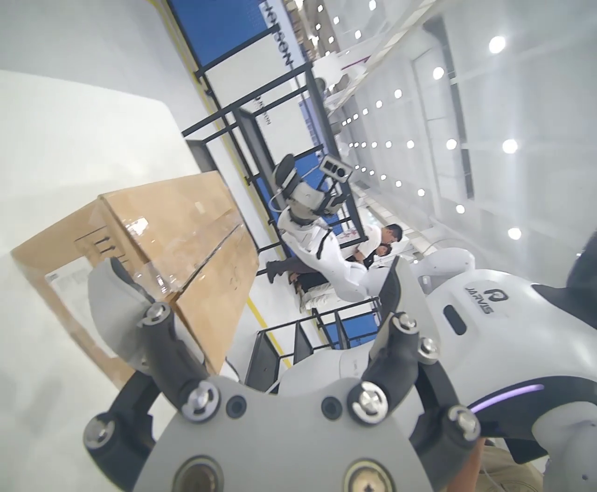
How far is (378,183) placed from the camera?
242.09 inches

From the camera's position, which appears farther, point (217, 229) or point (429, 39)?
point (429, 39)

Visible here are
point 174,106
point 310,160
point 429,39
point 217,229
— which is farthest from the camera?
point 429,39

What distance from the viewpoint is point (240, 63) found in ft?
8.38

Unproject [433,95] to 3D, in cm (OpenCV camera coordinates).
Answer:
(300.6, -314.7, 431.3)

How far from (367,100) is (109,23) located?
5.53 metres

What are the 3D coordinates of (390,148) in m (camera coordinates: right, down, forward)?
(2.687, -2.590, 5.621)

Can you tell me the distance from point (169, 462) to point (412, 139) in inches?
248.63

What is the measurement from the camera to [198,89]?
2634mm

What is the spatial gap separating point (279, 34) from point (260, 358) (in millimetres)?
3413

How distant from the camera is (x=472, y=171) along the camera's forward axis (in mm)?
4258

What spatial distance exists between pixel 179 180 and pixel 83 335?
24.1 cm

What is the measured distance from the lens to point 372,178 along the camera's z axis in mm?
6167

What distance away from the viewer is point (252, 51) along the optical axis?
249.0 cm

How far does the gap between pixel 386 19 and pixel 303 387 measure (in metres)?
6.25

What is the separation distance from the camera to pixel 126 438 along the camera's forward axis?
63mm

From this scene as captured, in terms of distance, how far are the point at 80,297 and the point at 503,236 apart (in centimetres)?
576.8

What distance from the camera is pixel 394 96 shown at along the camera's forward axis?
500.0 centimetres

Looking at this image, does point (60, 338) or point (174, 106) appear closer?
point (60, 338)

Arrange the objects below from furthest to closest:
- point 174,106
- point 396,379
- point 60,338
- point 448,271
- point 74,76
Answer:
point 174,106, point 74,76, point 448,271, point 60,338, point 396,379

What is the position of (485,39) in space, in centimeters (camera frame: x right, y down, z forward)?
(318.2, -334.3, 309.3)

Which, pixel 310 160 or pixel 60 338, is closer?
pixel 60 338

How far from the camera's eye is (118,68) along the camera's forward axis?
55.98 inches
